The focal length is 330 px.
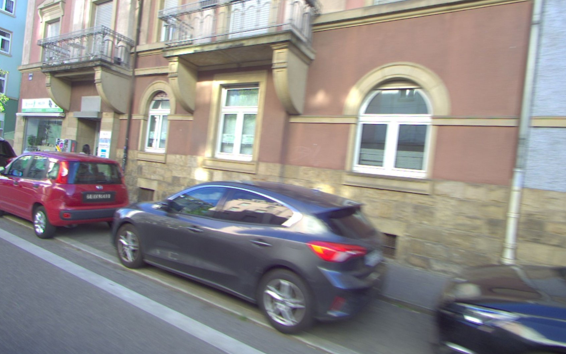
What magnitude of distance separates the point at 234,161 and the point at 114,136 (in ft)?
18.4

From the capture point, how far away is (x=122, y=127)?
11360mm

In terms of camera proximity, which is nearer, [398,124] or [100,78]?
[398,124]

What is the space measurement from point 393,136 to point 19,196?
24.9 feet

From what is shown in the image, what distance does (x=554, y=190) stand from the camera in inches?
215

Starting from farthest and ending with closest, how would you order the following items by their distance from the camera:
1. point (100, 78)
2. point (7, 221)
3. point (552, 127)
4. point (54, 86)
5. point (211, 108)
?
point (54, 86) → point (100, 78) → point (211, 108) → point (7, 221) → point (552, 127)

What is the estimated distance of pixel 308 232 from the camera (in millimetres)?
3397

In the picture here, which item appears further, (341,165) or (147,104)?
(147,104)

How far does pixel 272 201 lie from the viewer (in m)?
3.66

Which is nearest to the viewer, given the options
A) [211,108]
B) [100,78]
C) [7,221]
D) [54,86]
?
[7,221]

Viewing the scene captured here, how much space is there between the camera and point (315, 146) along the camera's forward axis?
24.9 ft

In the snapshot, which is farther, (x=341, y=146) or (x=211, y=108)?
(x=211, y=108)

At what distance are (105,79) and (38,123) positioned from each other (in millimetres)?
8156

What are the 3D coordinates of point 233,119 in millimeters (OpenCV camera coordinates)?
(-1393, -1548, 9125)

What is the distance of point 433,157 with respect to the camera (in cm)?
635

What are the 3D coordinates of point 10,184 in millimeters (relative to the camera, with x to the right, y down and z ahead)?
(-5514, 149, 6480)

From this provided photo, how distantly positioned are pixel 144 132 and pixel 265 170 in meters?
5.27

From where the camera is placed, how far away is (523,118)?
18.6 ft

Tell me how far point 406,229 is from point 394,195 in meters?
0.69

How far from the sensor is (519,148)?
5712mm

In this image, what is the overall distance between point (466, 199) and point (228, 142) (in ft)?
19.1

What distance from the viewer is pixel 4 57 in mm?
26733

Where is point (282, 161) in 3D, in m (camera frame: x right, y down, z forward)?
(-0.01, -0.35, 7.91)
